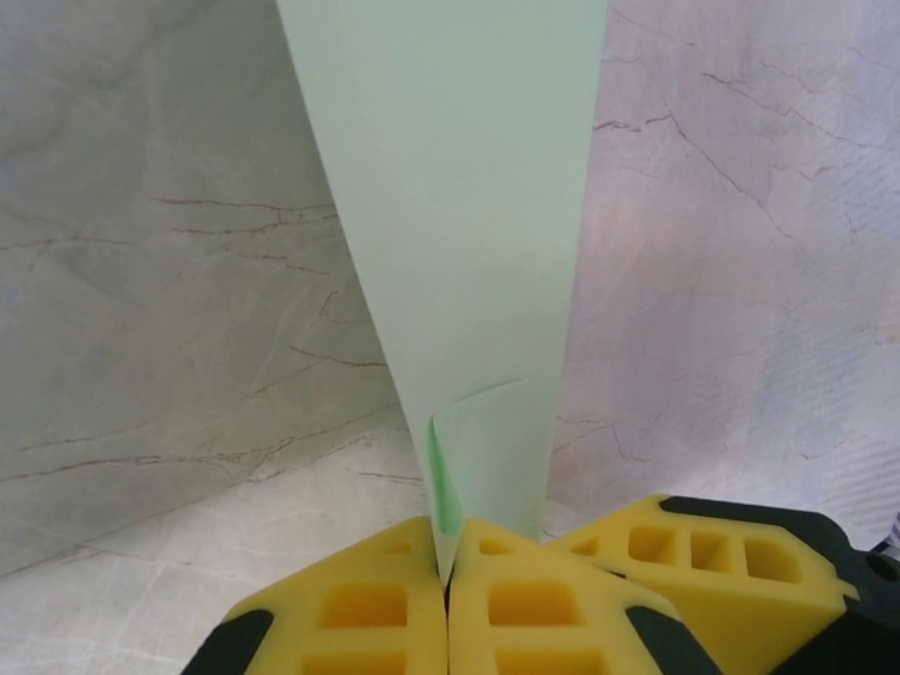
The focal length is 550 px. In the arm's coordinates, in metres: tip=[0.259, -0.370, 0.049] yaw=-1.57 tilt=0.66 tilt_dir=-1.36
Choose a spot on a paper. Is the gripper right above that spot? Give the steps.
Paper: pixel (452, 108)
Spot straight below the gripper: (357, 469)
Offset right in the image ≈ 0.023 m
Offset up in the image ≈ 0.071 m
Image right, in the arm's axes = (cos(yaw), sin(yaw)) = (cos(-1.57), sin(-1.57)) = (0.001, -1.000)
Image up, in the arm's axes = (-sin(yaw), cos(yaw)) = (1.000, 0.001)
Move = offset right × image right + offset up × image up = 0.023 × (0.001, -1.000) + 0.071 × (1.000, 0.001) = (0.071, -0.023) m
New position = tip + move = (0.259, -0.370) + (0.071, -0.023) = (0.330, -0.393) m
Distance to move = √(0.071² + (-0.023)²) = 0.075 m
Lined up (within 0.02 m)? 0.075 ≥ 0.02, so no
